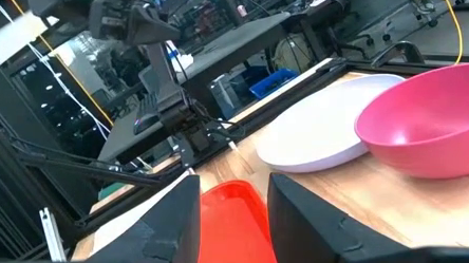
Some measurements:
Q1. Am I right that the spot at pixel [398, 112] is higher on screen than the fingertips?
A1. Yes

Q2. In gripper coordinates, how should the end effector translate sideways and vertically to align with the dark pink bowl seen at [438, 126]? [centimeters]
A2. 26.3 cm right, then 7.8 cm down

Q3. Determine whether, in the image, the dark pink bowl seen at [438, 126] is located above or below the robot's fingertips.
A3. Above

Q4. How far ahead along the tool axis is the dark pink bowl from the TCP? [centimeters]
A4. Approx. 27.2 cm

